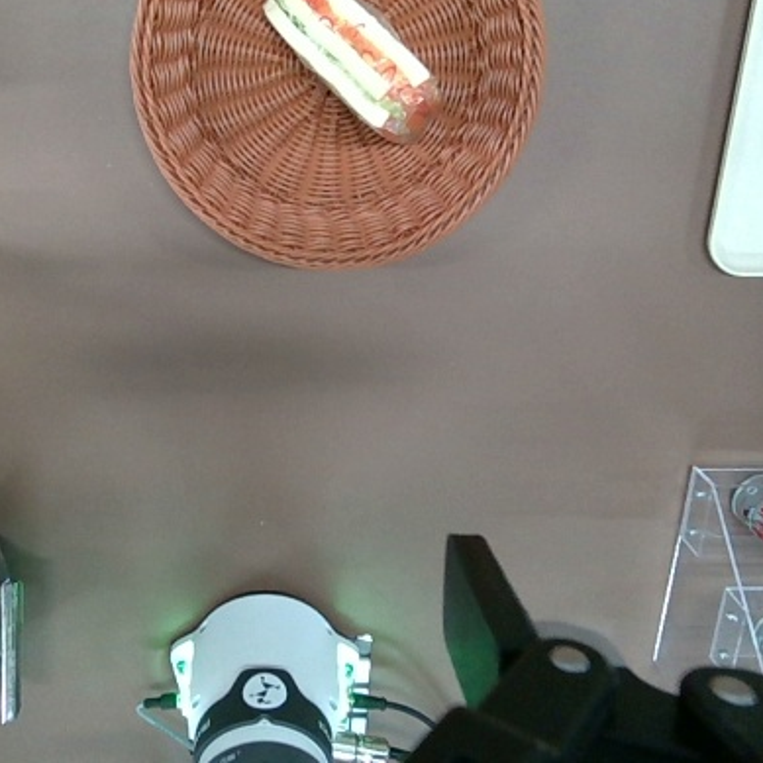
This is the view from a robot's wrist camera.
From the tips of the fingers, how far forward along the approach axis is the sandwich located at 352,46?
Around 0.359 m to go.
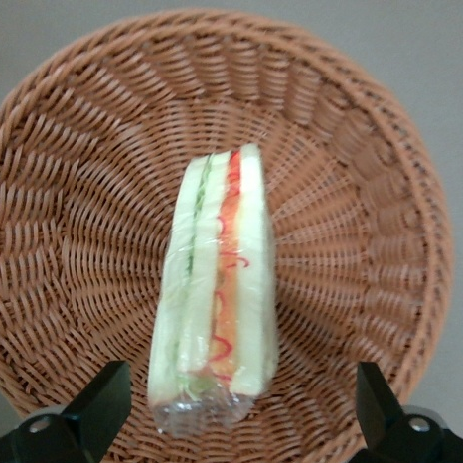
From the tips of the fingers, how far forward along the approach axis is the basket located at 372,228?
Around 0.105 m to go.
